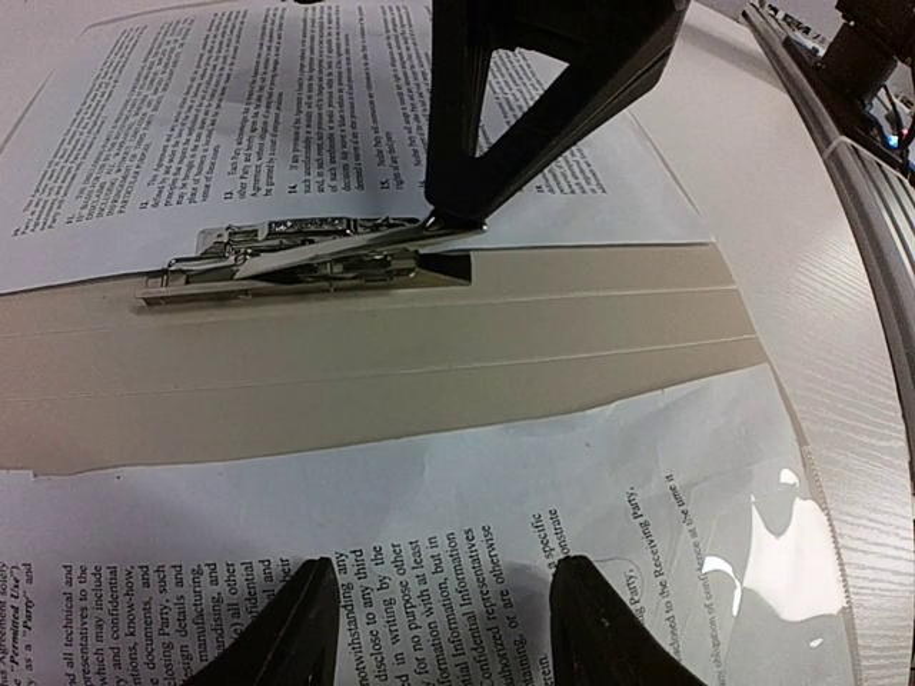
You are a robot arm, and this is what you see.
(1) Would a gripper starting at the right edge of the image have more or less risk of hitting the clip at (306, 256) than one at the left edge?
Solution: less
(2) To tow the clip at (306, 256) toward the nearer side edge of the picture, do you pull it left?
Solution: yes
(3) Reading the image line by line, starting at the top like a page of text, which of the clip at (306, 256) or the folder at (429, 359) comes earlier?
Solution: the clip
